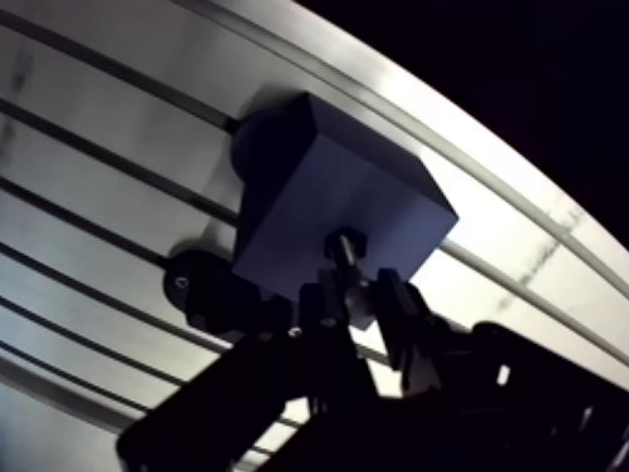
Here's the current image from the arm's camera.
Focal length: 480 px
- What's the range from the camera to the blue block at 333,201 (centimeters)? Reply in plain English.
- The blue block at 333,201 appears at a camera distance of 19.8 cm.
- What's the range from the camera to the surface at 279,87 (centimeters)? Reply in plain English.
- The surface at 279,87 appears at a camera distance of 24.1 cm.
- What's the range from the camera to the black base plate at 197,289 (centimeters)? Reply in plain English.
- The black base plate at 197,289 appears at a camera distance of 28.5 cm.
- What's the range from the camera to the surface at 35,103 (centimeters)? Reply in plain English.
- The surface at 35,103 appears at a camera distance of 23.1 cm.
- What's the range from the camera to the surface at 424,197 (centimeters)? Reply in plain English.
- The surface at 424,197 appears at a camera distance of 20.1 cm.
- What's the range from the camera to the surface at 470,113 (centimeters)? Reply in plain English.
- The surface at 470,113 appears at a camera distance of 25.5 cm.
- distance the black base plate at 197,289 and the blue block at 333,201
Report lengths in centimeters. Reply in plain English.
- A straight line from the black base plate at 197,289 to the blue block at 333,201 would be 12.6 cm long.
